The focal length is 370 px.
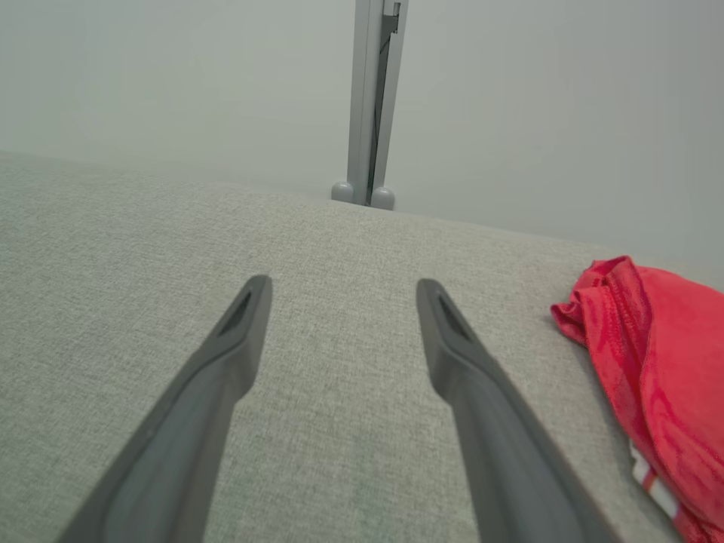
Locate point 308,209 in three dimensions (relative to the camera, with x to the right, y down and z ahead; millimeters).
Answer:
(-48, -56, 327)

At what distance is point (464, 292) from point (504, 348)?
0.05m

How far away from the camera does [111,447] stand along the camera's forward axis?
145 mm

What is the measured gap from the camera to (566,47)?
443 mm

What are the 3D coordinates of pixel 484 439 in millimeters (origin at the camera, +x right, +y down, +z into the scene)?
(22, 31, 68)

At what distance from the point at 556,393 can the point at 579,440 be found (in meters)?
0.02

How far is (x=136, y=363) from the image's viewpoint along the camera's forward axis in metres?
0.18

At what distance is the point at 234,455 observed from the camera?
0.15m

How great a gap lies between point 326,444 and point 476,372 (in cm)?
10.1

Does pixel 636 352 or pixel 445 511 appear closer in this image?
pixel 445 511

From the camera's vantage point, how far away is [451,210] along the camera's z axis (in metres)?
0.61

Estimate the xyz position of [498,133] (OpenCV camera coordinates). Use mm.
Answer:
(191, -195, 523)

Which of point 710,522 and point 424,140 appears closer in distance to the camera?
point 710,522

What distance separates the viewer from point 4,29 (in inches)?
22.77

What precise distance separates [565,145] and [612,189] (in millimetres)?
100

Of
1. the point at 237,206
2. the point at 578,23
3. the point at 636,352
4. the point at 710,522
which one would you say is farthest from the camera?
the point at 578,23

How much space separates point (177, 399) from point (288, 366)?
0.12 metres

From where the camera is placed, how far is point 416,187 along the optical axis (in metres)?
0.60

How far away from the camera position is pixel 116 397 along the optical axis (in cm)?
16.1

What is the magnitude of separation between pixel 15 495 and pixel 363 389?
0.14 meters

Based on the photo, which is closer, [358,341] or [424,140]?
[358,341]

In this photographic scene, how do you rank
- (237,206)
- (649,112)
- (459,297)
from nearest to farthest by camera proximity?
(459,297), (237,206), (649,112)

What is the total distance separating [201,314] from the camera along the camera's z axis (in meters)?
0.20
